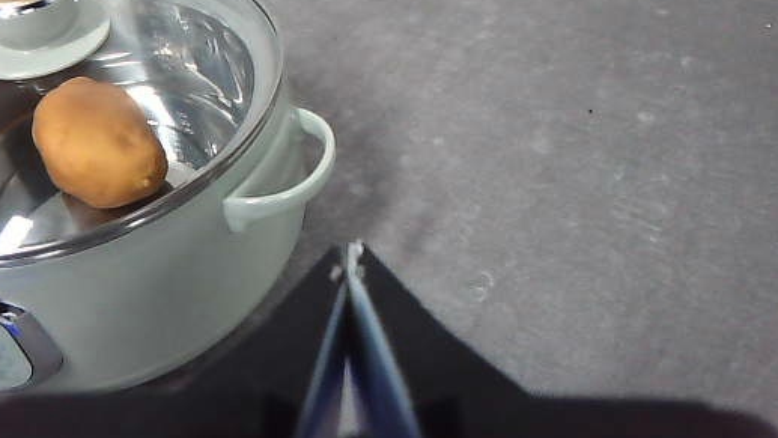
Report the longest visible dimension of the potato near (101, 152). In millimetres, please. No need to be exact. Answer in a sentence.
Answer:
At full length, the potato near (101, 152) measures close to 83 mm.
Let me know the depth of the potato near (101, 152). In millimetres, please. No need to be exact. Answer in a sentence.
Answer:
By my estimate, the potato near (101, 152) is 372 mm from the camera.
